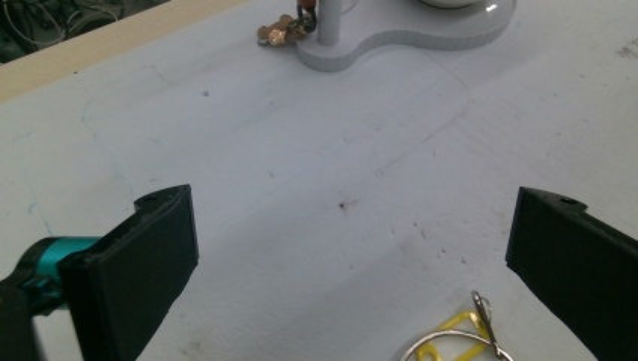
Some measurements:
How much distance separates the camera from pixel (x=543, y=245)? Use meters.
0.082m
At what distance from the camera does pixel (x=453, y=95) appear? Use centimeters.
28.7cm
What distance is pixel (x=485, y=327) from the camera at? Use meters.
0.193m
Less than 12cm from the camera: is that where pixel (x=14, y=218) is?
no
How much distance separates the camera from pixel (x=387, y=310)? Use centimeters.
19.9cm
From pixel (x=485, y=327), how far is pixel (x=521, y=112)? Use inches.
7.3in
